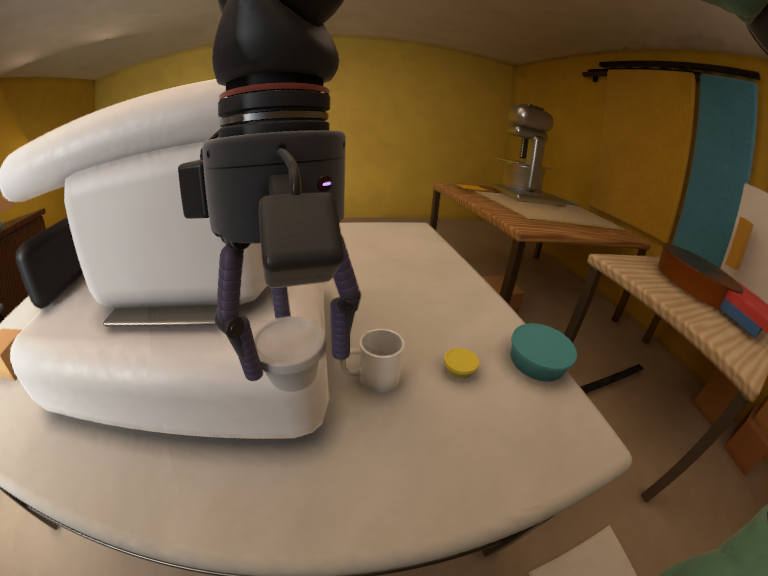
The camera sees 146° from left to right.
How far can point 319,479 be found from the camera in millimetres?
376

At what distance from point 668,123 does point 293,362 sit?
10.108 feet

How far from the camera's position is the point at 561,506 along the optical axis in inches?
12.95

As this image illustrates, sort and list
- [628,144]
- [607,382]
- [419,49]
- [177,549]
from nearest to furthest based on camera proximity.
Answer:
[177,549] → [607,382] → [628,144] → [419,49]

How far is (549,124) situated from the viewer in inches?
79.58

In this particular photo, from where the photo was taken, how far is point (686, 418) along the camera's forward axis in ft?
3.703

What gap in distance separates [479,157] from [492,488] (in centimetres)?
451.6

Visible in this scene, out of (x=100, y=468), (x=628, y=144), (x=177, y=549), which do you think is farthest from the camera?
(x=628, y=144)

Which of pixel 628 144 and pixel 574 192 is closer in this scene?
pixel 628 144

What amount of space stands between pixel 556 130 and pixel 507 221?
248.4 centimetres

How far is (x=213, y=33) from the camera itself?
2201 millimetres

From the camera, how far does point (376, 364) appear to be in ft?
1.642

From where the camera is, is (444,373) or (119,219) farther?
(444,373)

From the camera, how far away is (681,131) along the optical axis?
1.322m

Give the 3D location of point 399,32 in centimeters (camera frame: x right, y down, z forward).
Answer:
(19.0, -313.8, 275.7)

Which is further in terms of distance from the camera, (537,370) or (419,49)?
(419,49)

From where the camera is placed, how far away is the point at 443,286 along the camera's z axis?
923 mm

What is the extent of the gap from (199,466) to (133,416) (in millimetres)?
132

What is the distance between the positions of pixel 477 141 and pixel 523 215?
109.78 inches

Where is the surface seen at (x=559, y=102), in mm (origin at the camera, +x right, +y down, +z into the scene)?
(2158, -2281, 2765)

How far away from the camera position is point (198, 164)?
14.2cm

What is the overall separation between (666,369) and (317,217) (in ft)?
9.064

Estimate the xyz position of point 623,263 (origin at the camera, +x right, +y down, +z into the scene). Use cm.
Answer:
(125.6, -12.8, 122.5)
